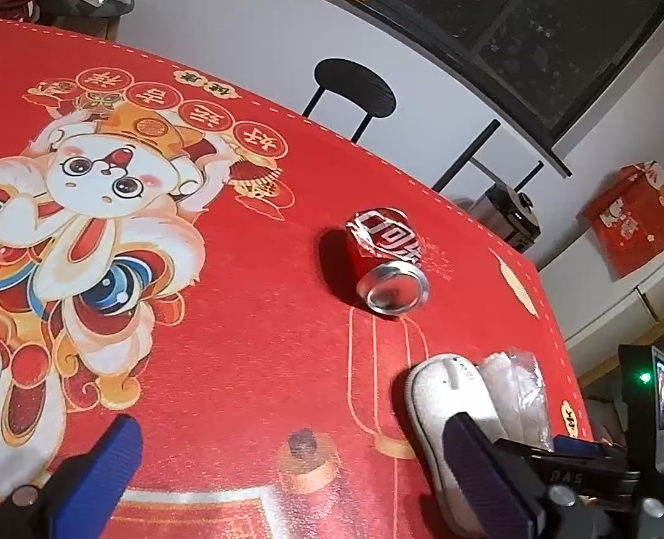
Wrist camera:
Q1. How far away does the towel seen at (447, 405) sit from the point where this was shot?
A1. About 27.2 centimeters.

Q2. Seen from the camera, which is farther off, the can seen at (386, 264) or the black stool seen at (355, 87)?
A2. The black stool.

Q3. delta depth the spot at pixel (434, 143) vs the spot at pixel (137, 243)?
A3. About 119.4 centimeters.

